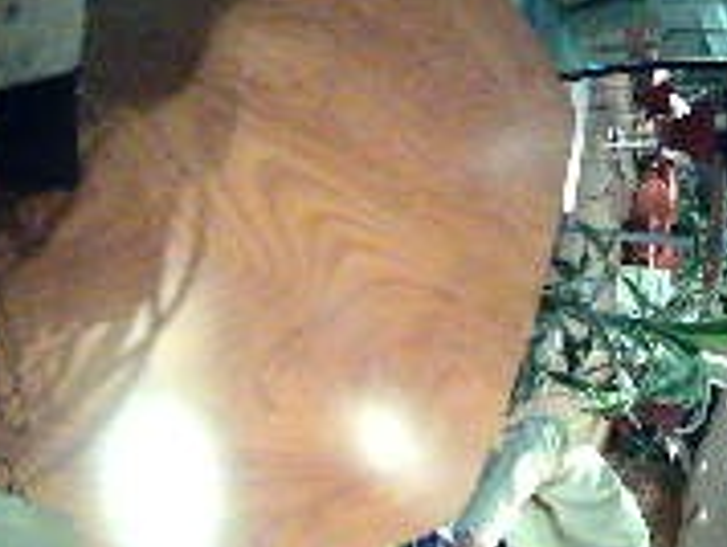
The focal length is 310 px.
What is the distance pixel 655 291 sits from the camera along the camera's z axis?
2926mm

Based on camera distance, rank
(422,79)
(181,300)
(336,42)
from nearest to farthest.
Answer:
1. (181,300)
2. (336,42)
3. (422,79)

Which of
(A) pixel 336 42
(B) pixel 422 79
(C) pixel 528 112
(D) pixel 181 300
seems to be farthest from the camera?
(C) pixel 528 112

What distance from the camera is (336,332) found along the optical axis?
18.4 centimetres

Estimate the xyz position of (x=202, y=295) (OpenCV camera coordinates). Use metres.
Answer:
(-0.078, 0.010, 0.140)

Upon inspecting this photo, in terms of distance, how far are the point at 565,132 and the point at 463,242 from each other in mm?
271

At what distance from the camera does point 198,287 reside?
13.8cm

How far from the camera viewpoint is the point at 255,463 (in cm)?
16.0

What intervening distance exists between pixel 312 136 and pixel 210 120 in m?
0.054

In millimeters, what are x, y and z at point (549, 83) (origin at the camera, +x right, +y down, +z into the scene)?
(224, -244, 306)

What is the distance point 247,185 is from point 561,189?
372 mm

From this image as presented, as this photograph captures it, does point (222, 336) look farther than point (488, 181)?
No

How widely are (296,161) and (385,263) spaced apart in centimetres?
8.4

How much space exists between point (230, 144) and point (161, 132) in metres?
0.033

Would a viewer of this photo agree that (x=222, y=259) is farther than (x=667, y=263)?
No

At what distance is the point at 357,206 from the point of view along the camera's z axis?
18.2 cm

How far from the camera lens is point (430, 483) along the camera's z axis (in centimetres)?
26.3

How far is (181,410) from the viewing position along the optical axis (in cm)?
13.6

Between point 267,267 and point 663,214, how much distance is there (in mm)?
4767

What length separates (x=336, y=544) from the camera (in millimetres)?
202

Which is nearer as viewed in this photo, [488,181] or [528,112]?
[488,181]

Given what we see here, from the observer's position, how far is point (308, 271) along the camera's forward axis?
169 millimetres

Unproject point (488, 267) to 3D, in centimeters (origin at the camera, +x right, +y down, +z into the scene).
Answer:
(11.3, -0.7, 26.4)
